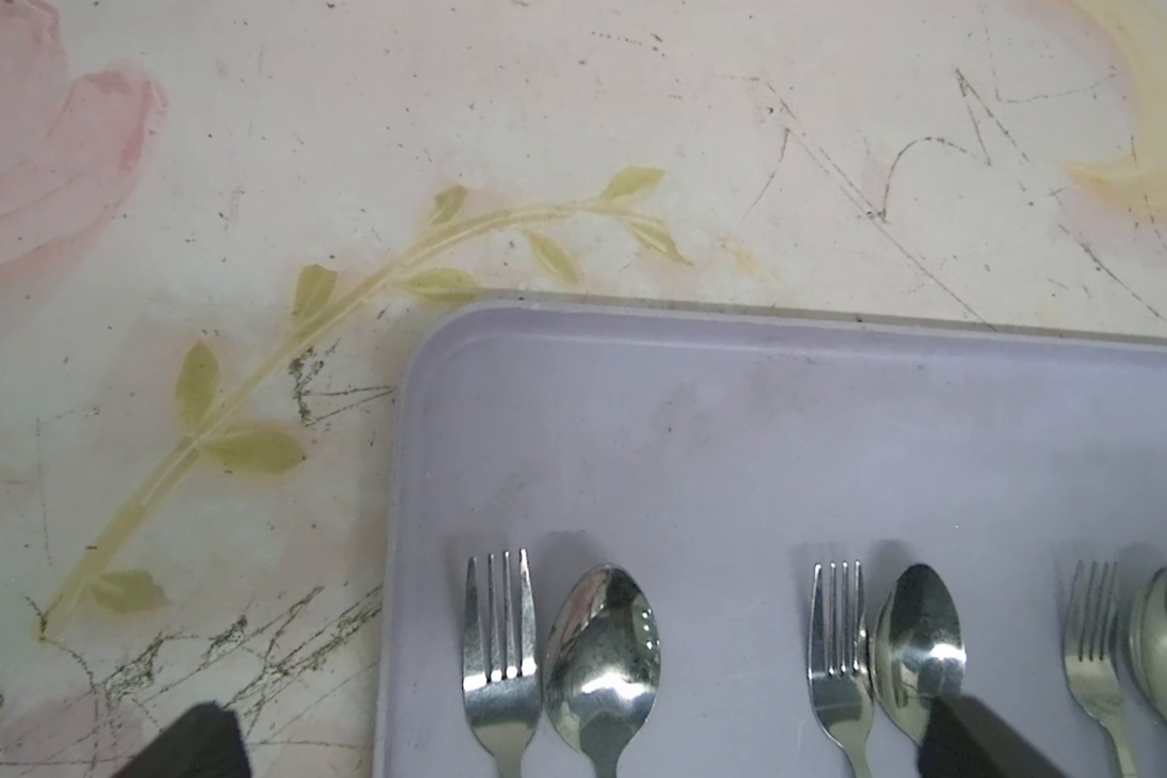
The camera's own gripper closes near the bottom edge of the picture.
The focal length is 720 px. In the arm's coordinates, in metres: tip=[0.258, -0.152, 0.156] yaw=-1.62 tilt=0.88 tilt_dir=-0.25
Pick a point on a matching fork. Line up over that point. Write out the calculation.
Matching fork: pixel (500, 633)
Where the gripper would land: (483, 693)
Offset right in the image ≈ 0.005 m
Offset up in the image ≈ 0.016 m
Image right, in the arm's axes = (cos(yaw), sin(yaw)) = (cos(-1.62), sin(-1.62)) = (-0.049, -0.999)
Image up, in the arm's axes = (-sin(yaw), cos(yaw)) = (0.999, -0.049)
Move = offset right × image right + offset up × image up = 0.005 × (-0.049, -0.999) + 0.016 × (0.999, -0.049) = (0.016, -0.006) m
New position = tip + move = (0.258, -0.152) + (0.016, -0.006) = (0.274, -0.158) m
Distance to move = √(0.016² + (-0.006)²) = 0.017 m
Lined up before the move (within 0.02 m)? 0.017 < 0.02, so yes
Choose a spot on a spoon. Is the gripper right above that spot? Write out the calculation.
Spoon: pixel (607, 637)
Where the gripper would land: (483, 693)
Offset right in the image ≈ 0.034 m
Offset up in the image ≈ 0.015 m
Image right, in the arm's axes = (cos(yaw), sin(yaw)) = (cos(-1.62), sin(-1.62)) = (-0.049, -0.999)
Image up, in the arm's axes = (-sin(yaw), cos(yaw)) = (0.999, -0.049)
Move = offset right × image right + offset up × image up = 0.034 × (-0.049, -0.999) + 0.015 × (0.999, -0.049) = (0.013, -0.035) m
New position = tip + move = (0.258, -0.152) + (0.013, -0.035) = (0.271, -0.187) m
Distance to move = √(0.013² + (-0.035)²) = 0.037 m
Lined up (within 0.02 m)? 0.037 ≥ 0.02, so no
